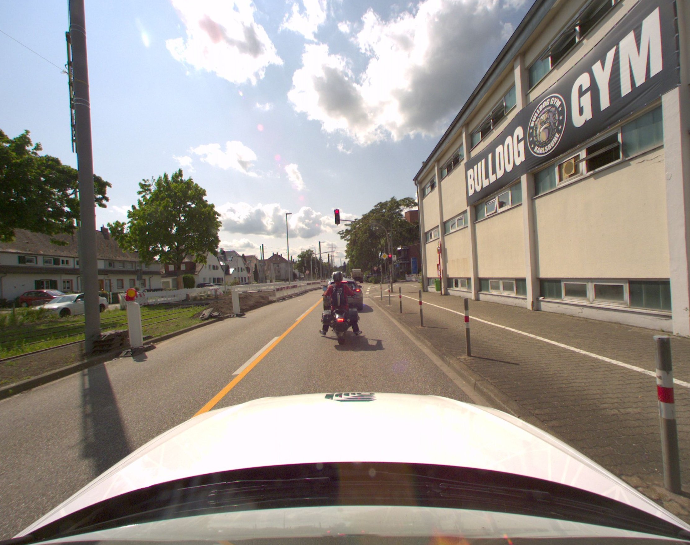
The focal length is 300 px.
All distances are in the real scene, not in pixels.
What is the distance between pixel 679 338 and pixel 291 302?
1790 centimetres

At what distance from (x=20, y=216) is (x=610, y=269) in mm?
20470

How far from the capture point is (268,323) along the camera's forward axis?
10.6 m

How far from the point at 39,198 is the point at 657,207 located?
884 inches

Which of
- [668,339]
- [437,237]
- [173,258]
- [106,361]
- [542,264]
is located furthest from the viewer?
[173,258]

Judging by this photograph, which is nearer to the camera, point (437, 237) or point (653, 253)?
point (653, 253)

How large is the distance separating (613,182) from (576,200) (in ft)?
3.52

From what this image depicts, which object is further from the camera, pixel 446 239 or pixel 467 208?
pixel 446 239

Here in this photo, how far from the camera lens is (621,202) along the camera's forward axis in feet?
21.1

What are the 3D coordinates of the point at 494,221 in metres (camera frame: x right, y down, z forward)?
(5.83, -1.95, 11.95)

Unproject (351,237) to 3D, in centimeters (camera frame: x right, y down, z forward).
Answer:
(142, -808, 7269)

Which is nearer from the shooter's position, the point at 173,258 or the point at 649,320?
the point at 649,320

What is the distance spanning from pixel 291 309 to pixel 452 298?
8.19 metres

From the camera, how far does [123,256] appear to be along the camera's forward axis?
4708cm

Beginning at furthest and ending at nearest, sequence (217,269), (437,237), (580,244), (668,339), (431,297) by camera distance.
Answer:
(217,269) > (437,237) > (431,297) > (580,244) > (668,339)

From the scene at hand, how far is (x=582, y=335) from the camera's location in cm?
585

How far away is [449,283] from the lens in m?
18.0

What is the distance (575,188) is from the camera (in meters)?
7.74

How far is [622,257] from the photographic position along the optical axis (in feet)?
21.3

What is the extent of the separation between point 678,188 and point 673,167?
38 centimetres

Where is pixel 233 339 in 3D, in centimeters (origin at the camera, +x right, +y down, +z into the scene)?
(-288, 172, 786)

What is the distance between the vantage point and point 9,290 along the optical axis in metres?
30.0

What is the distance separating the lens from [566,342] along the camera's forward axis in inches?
215
